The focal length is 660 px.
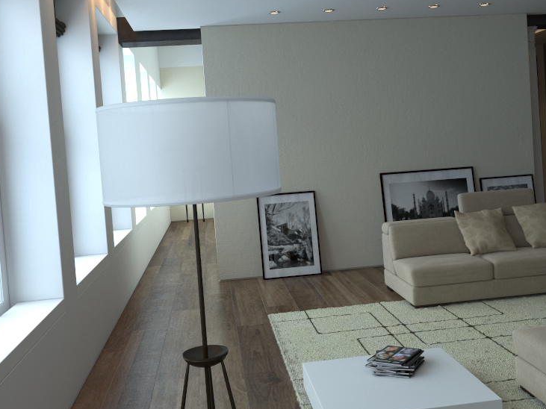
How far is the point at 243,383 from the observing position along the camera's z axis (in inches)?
174

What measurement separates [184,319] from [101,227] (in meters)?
1.13

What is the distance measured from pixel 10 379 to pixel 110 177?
1272 millimetres

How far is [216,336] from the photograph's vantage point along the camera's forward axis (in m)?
5.59

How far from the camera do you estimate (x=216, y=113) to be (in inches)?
91.1

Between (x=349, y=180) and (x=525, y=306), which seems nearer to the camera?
(x=525, y=306)

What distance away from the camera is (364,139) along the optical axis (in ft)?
26.0

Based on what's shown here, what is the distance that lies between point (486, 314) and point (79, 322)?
3.23 metres

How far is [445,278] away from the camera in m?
5.87

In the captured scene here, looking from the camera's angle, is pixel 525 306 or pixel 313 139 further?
pixel 313 139

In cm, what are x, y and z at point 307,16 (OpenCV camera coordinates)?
(39, -214, 742)

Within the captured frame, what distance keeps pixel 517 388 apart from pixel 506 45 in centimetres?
533

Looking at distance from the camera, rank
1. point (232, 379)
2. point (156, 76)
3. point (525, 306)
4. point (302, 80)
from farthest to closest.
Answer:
point (156, 76) → point (302, 80) → point (525, 306) → point (232, 379)

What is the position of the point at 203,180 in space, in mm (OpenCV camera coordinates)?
(-241, -85, 2312)

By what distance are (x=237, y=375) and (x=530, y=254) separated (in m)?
3.08

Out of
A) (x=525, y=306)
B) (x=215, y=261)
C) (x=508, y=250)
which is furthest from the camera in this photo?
(x=215, y=261)

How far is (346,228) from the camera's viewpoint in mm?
8008

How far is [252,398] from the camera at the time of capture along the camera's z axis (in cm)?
415

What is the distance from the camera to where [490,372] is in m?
4.20

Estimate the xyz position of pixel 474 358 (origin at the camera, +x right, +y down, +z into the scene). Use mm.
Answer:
(1363, 1041, 4467)

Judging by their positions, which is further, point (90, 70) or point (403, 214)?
point (403, 214)

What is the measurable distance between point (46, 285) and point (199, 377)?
119cm

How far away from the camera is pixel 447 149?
8051mm
